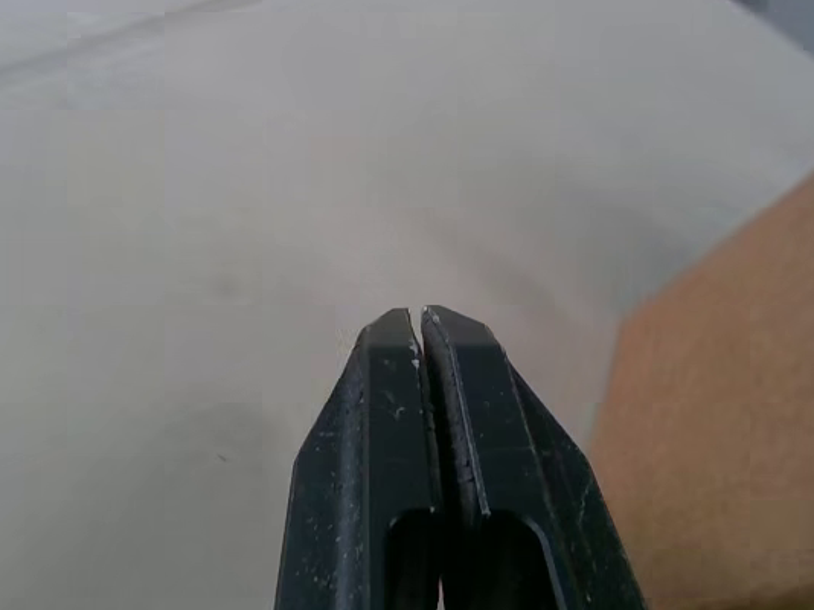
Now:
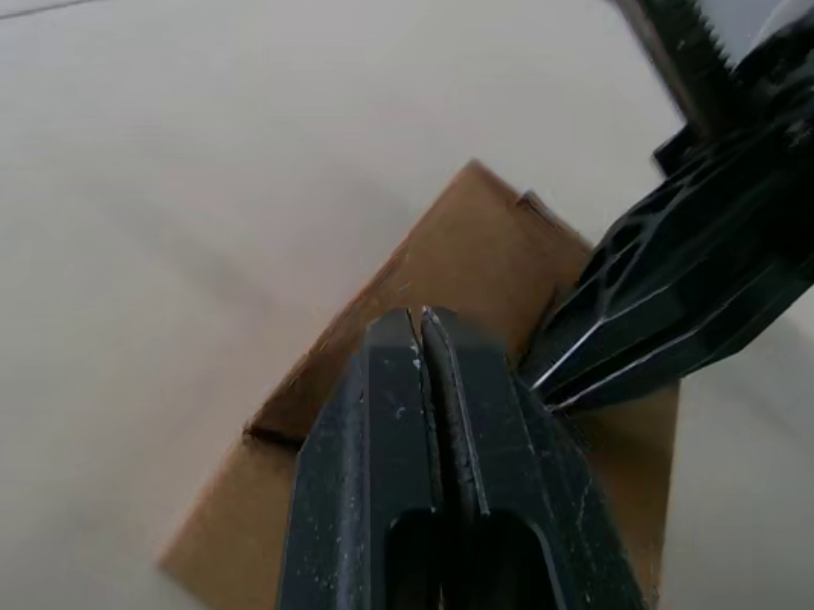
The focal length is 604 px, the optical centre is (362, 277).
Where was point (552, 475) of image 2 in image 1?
on the gripper
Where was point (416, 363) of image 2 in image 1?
on the gripper
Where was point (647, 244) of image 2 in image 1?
moved
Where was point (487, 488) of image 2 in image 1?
on the gripper
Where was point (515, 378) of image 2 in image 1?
on the gripper
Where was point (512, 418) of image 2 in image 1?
on the gripper
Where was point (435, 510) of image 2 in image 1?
on the gripper
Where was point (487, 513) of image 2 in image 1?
on the gripper
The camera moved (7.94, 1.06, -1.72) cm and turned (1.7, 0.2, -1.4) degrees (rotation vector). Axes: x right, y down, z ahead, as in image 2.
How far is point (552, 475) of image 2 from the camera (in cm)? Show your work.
Same point in image 1: it moves with the camera, so can't triangulate
Depth ≈ 6.0 cm
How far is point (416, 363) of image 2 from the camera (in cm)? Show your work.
Same point in image 1: it moves with the camera, so can't triangulate
Depth ≈ 7.4 cm
